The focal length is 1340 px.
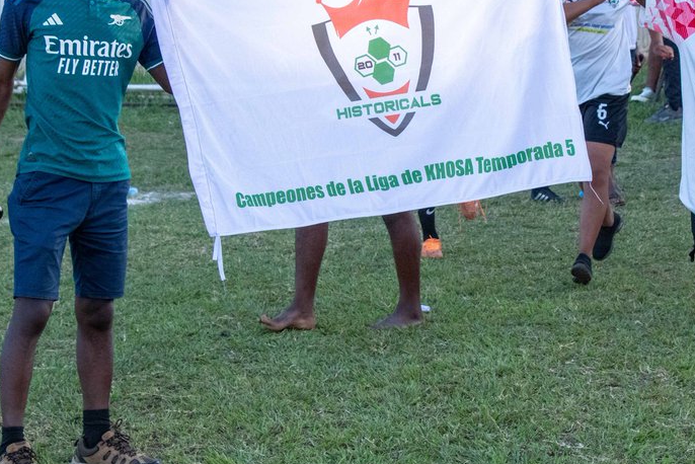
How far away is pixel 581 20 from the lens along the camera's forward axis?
25.7 ft

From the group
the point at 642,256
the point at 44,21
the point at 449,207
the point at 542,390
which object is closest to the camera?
the point at 44,21

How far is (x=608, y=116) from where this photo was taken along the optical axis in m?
7.70

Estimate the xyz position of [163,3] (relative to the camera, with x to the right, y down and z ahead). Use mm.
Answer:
(-790, -984, 5777)

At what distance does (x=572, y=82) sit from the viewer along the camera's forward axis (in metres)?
5.88

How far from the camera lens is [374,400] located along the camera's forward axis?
5.39m

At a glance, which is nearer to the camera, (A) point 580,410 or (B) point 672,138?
(A) point 580,410

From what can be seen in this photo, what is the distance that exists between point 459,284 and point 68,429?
2.79 meters

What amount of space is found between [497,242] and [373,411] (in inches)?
135

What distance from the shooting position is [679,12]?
441 cm

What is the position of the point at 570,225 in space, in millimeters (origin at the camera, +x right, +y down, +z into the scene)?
(1518, -43, 9011)

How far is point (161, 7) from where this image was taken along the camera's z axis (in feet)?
18.9

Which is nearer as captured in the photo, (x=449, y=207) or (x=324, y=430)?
(x=324, y=430)

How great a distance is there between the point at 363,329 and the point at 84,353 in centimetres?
194

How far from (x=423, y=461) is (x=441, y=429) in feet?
1.07

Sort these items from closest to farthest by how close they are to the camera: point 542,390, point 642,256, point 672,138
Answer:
point 542,390
point 642,256
point 672,138

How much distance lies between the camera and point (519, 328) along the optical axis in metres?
6.37

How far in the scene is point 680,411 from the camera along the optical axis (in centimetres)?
507

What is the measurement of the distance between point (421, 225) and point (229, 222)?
2.81 meters

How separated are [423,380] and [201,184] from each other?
129cm

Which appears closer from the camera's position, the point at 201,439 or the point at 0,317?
the point at 201,439

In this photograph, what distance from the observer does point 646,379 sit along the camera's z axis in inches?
217

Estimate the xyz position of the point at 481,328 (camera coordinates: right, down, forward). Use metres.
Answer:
(0.65, 0.47, 6.41)
